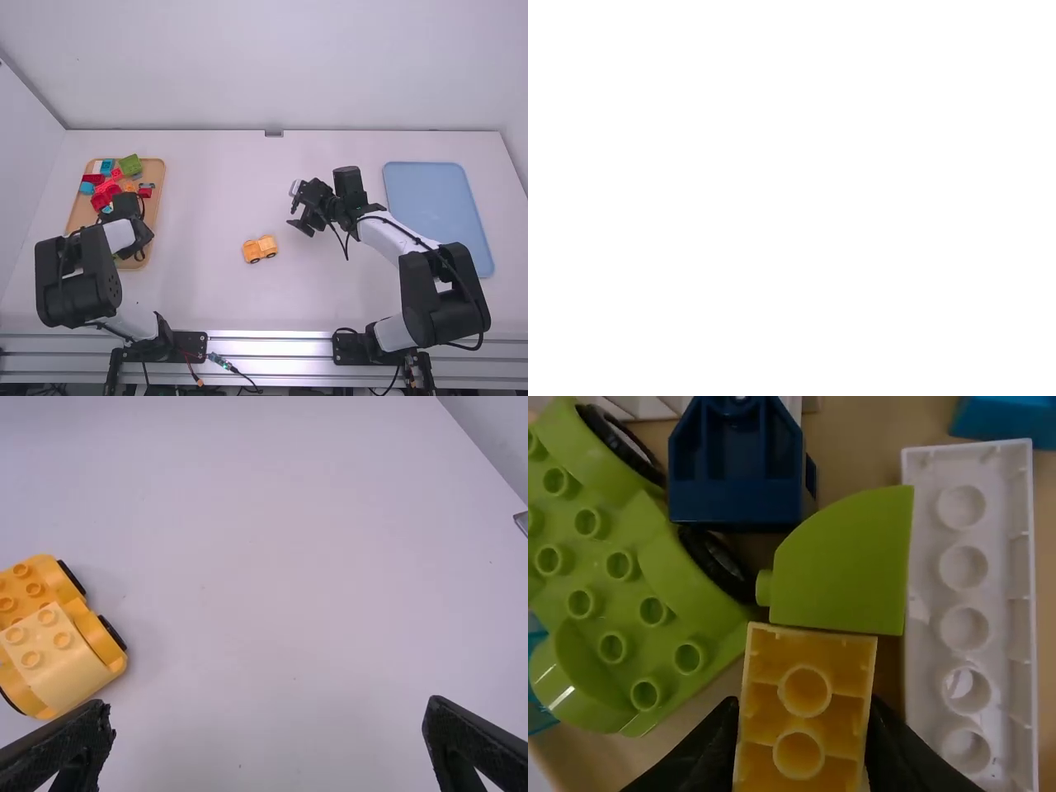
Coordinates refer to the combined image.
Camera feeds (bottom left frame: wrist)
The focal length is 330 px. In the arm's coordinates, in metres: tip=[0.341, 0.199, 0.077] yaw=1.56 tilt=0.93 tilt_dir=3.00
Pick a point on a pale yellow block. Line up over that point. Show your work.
Pale yellow block: at (71, 665)
Spot straight below the gripper: (235, 738)
Error right in the picture ≈ -0.090 m
Error up in the picture ≈ 0.033 m
Picture right, in the arm's axes = (cos(yaw), sin(yaw)) = (cos(1.56), sin(1.56)) = (0.011, 1.000)
Picture up, in the arm's axes = (-sin(yaw), cos(yaw)) = (-1.000, 0.011)
Move = error right × picture right + error up × picture up = -0.090 × (0.011, 1.000) + 0.033 × (-1.000, 0.011) = (-0.034, -0.090) m
Goal = tip + move = (0.341, 0.199) + (-0.034, -0.090) = (0.307, 0.109) m
Distance to move = √((-0.034)² + (-0.090)²) = 0.096 m
Lined up before the move (within 0.02 m)? 0.096 ≥ 0.02, so no
